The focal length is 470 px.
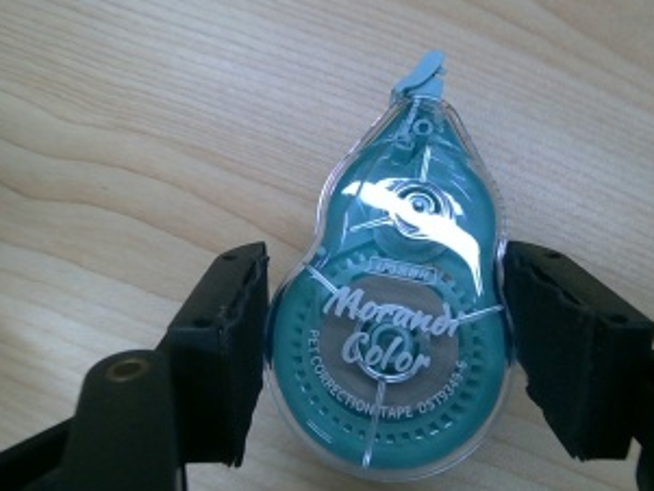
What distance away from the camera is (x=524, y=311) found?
84 mm

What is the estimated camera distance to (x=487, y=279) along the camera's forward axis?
0.271 feet

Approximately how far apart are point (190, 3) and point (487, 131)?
0.360ft

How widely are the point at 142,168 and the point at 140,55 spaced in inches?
1.59

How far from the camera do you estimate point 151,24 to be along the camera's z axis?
16.2 cm

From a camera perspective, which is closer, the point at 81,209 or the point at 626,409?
the point at 626,409

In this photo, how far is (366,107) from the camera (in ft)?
0.498

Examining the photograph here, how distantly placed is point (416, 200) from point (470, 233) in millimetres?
11

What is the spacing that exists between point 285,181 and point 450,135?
72 mm

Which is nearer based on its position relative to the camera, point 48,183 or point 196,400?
point 196,400

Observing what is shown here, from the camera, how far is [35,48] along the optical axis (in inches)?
6.47

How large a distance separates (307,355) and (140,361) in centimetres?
2.7

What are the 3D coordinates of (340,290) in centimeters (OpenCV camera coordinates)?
(0.2, 0.8, 8.0)

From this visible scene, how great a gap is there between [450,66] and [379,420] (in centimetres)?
11.8

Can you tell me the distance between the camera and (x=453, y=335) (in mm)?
79

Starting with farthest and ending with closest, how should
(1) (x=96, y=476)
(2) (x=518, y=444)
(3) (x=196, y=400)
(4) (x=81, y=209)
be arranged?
(4) (x=81, y=209) → (2) (x=518, y=444) → (3) (x=196, y=400) → (1) (x=96, y=476)

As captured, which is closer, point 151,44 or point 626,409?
point 626,409

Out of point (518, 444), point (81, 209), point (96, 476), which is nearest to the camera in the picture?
point (96, 476)

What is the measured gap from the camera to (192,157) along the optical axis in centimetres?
15.3

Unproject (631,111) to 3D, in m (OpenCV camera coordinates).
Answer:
(0.097, -0.042, 0.145)

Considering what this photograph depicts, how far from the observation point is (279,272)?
0.145m

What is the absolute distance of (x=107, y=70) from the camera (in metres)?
0.161

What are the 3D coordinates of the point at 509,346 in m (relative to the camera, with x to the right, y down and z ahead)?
(0.033, 0.018, 0.084)
